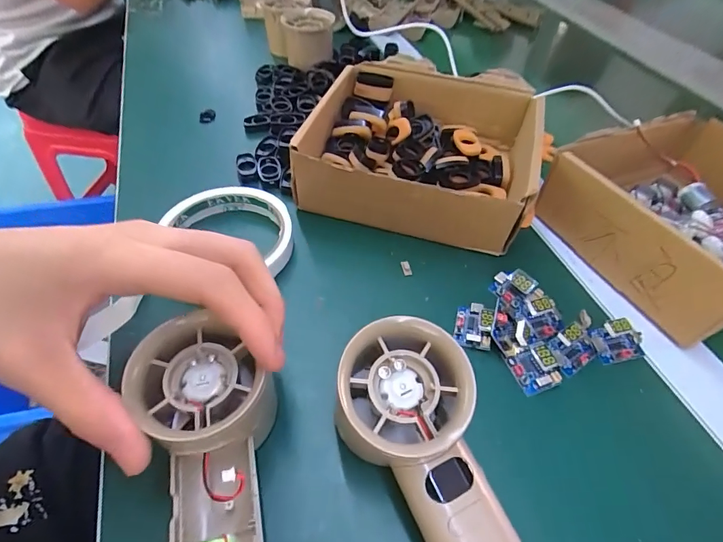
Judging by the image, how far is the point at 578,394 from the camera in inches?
9.07

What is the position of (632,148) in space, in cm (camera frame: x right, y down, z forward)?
(21.4, -9.7, 32.2)

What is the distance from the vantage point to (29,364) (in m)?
0.150

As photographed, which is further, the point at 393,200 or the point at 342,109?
the point at 342,109

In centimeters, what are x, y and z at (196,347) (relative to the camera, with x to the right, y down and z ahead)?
(-7.5, 3.5, 18.6)

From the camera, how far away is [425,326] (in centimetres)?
18.5

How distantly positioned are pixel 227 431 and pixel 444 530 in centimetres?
9.3

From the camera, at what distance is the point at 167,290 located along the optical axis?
156mm

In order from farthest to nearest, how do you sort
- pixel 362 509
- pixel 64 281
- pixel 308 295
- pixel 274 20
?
pixel 274 20 → pixel 308 295 → pixel 362 509 → pixel 64 281

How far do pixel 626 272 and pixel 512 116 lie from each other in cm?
17.1

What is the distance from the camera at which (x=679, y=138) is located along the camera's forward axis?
33.4 cm

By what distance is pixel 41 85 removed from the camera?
75.4cm

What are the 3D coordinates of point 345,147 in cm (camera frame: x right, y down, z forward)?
(-1.3, -10.3, 33.7)

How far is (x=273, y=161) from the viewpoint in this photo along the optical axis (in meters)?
0.342

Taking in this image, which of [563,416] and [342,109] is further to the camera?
[342,109]

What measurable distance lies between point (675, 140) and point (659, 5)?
27.12 inches

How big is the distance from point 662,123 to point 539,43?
386mm

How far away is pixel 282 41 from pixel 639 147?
374mm

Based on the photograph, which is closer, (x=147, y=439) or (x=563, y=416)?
(x=147, y=439)

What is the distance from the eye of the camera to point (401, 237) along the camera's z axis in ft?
0.999

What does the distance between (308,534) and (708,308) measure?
9.82 inches

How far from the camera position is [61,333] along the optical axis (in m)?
0.154

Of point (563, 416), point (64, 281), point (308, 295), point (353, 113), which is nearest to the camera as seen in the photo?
point (64, 281)
